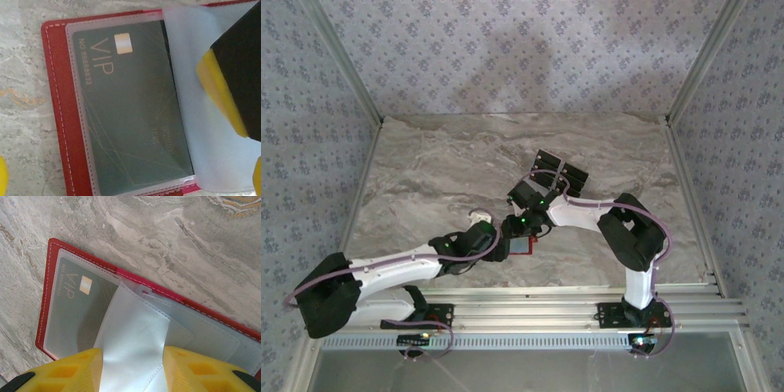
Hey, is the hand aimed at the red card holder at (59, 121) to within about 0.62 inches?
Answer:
no
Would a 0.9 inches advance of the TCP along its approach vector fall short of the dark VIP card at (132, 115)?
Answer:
yes
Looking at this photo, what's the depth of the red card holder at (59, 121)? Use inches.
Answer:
5.0 inches
